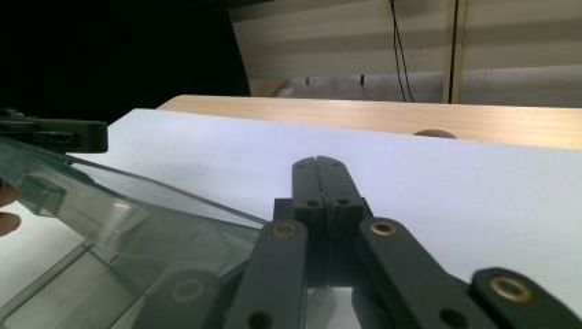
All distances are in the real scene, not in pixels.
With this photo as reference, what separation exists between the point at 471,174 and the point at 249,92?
130.3 centimetres

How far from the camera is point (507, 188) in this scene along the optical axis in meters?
0.23

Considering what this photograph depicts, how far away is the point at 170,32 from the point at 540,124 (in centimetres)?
112.6

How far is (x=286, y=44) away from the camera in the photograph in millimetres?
1544

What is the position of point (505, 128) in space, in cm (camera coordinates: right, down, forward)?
(22.8, -3.8, 31.4)

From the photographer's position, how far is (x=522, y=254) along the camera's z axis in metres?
0.19

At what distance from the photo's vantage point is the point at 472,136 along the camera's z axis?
317 mm

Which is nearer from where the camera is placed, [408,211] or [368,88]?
[408,211]

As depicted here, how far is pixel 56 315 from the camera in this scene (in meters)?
0.21

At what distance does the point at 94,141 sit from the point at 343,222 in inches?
8.46

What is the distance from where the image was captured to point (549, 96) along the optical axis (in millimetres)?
1367

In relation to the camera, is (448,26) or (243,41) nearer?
(448,26)

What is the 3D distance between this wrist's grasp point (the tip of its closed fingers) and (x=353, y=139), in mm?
225

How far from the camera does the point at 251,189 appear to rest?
0.30 m

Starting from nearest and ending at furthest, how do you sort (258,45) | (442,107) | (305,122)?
1. (442,107)
2. (305,122)
3. (258,45)

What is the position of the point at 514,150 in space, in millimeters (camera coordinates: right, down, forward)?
(194, -12, 257)

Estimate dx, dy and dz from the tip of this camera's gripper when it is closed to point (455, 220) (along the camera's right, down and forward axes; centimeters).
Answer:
(11.2, 3.4, 10.5)

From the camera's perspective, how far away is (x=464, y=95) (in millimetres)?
1507

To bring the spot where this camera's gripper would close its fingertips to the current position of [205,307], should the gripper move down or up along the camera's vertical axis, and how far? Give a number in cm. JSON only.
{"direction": "down", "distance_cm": 1.7}

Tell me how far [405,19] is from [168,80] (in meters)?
1.00

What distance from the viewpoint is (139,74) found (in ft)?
3.31

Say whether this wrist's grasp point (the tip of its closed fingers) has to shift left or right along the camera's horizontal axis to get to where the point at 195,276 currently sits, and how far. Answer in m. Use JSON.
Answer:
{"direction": "left", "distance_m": 0.027}

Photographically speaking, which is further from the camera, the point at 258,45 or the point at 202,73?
the point at 258,45

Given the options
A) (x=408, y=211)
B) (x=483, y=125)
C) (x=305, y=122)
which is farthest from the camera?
(x=305, y=122)

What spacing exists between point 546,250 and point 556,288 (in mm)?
26

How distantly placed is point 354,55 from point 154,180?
1290 millimetres

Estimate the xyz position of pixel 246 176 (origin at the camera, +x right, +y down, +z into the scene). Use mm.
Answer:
(-48, 13, 323)
